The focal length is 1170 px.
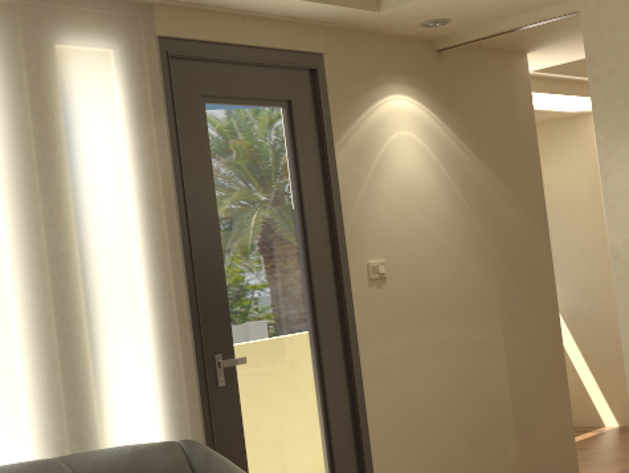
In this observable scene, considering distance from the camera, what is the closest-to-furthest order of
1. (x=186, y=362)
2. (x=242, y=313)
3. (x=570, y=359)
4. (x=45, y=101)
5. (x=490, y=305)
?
(x=45, y=101), (x=186, y=362), (x=242, y=313), (x=490, y=305), (x=570, y=359)

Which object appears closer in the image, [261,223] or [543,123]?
[261,223]

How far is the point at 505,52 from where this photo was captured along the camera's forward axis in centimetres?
674

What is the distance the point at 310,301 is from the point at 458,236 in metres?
1.18

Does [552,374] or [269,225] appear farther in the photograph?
[552,374]

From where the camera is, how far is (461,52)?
6414mm

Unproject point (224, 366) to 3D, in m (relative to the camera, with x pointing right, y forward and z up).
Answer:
(-0.37, 4.87, -0.54)

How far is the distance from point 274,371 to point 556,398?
223 centimetres

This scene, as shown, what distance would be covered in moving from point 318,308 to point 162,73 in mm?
1301

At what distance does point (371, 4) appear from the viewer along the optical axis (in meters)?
5.40

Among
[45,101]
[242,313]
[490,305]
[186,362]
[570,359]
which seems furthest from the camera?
[570,359]

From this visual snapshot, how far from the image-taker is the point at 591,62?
5.57 meters

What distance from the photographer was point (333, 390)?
538 cm

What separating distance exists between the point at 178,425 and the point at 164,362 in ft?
0.84

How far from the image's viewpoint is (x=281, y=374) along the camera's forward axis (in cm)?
520

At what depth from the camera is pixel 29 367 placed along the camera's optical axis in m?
4.21

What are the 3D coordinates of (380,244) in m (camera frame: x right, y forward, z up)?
(0.32, 5.72, -0.04)

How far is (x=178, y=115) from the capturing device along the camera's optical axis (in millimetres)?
4900

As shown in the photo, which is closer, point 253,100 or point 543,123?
point 253,100

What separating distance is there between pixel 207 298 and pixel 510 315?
2199 millimetres

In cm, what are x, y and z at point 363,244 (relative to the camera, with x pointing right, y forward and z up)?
(24, 562, -4)

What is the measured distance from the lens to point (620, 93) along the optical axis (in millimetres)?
5476

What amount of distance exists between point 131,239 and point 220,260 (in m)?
0.50
